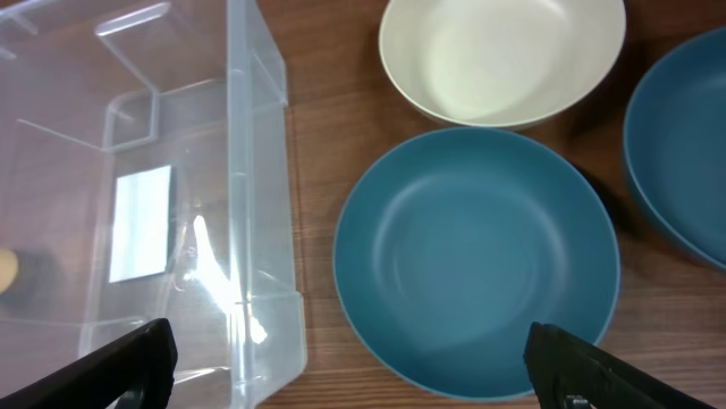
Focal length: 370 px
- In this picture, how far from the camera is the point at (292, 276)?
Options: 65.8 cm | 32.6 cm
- 32.6 cm
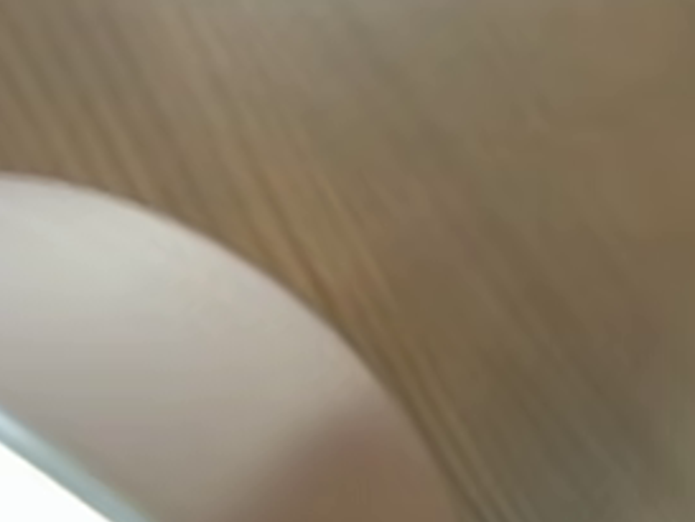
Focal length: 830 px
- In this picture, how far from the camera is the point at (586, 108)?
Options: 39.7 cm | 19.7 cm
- 19.7 cm
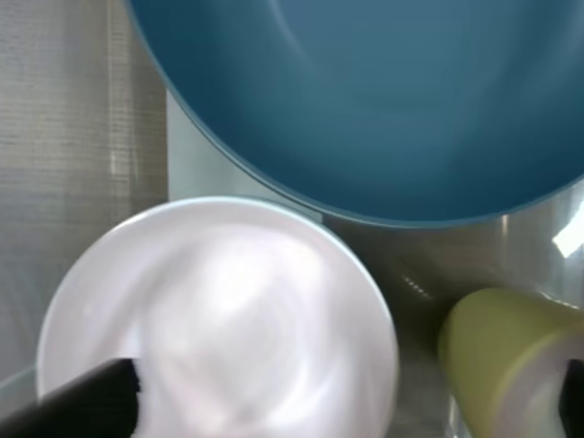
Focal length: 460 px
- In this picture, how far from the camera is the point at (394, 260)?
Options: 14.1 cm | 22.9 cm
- 22.9 cm
